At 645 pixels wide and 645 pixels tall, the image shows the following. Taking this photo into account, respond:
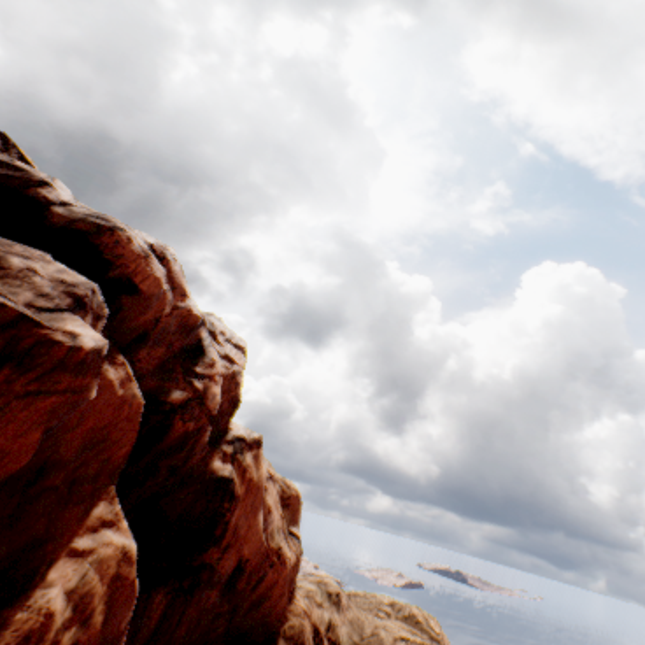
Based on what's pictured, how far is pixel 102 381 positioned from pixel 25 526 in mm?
2482

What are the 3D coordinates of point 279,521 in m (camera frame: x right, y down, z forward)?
(-1.32, 7.03, 22.34)

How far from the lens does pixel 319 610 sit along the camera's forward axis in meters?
23.6

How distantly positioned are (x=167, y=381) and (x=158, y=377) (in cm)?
26

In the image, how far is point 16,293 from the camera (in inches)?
349

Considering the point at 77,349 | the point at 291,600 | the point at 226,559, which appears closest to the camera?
the point at 77,349

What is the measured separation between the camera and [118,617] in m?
11.5

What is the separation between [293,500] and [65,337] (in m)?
18.2

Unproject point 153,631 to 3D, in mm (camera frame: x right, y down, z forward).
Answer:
(-3773, 7094, 15278)

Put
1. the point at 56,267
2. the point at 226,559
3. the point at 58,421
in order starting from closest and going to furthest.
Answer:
the point at 58,421
the point at 56,267
the point at 226,559

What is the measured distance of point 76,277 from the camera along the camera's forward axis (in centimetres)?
1035

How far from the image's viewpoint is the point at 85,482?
12.0 metres

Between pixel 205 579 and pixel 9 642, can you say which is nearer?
pixel 9 642

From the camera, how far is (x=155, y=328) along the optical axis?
14.3m

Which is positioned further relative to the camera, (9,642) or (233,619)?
(233,619)

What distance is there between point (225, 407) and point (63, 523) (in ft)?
25.4

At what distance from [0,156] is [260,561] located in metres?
13.9

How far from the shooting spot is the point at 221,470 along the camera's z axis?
16944 millimetres

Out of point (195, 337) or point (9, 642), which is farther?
point (195, 337)

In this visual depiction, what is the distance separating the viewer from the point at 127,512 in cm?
1561

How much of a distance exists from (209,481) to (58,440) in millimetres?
6280

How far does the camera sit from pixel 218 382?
17.4 m

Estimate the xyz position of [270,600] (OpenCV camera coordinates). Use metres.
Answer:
(-1.42, 8.76, 20.22)
